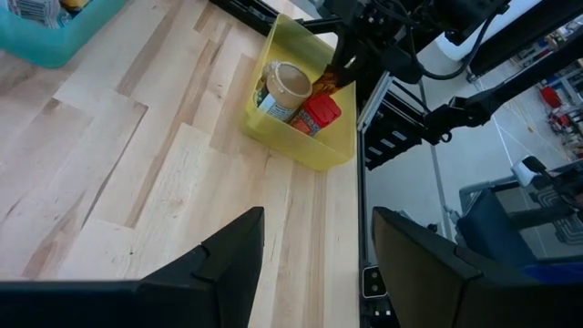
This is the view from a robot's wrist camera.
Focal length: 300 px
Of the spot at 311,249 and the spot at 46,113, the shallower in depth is the spot at 46,113.
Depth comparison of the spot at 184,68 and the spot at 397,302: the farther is the spot at 184,68.
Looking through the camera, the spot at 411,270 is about 79 millimetres away.
